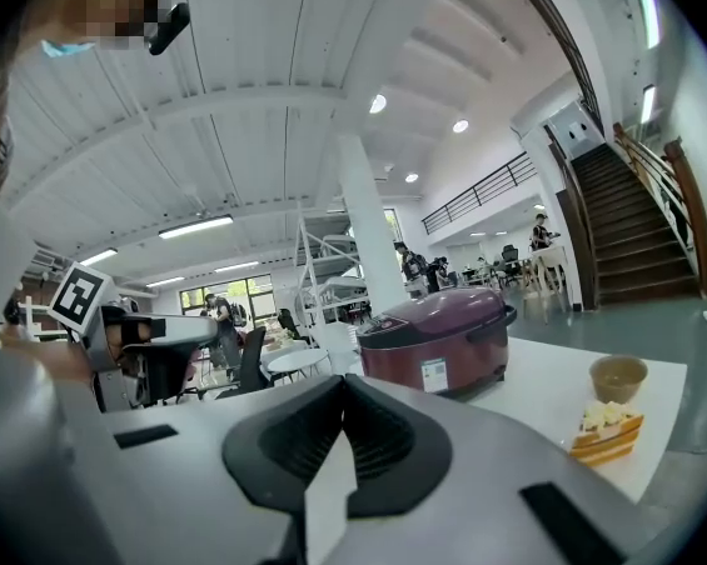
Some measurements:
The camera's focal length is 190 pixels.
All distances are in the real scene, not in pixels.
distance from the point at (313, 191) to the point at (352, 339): 8.2 ft.
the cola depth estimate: Cola not visible.
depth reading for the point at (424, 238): 26.4 ft.
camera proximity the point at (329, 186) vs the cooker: The cooker.
